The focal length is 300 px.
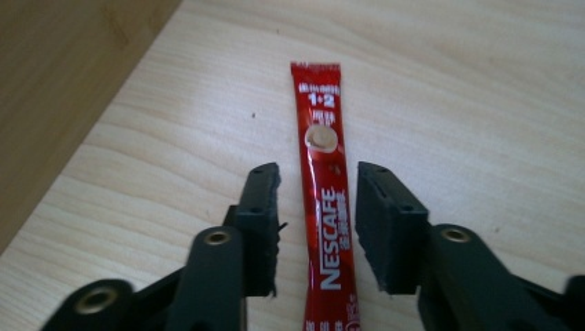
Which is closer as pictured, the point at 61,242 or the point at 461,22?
the point at 61,242

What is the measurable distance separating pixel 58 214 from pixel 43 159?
0.03 m

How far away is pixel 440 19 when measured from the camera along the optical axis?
7.07 inches

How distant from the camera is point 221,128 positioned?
0.16 metres

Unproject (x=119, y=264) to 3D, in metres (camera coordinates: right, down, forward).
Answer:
(-0.076, 0.043, 0.131)

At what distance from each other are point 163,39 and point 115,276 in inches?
5.34

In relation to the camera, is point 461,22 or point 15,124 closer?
point 15,124

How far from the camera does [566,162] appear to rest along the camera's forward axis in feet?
0.47

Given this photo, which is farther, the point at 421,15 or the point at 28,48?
the point at 421,15

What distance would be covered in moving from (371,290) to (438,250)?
69mm

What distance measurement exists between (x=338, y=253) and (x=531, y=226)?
0.292 ft

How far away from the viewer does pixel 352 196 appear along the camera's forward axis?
0.14m

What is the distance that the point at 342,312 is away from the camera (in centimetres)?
11.0

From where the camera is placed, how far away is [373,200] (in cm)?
8.3

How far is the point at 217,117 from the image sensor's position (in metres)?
0.16

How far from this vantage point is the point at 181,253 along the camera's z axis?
0.13 metres

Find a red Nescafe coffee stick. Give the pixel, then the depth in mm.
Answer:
(322, 138), 140 mm

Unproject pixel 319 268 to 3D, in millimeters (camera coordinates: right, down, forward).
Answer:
(10, 39, 115)
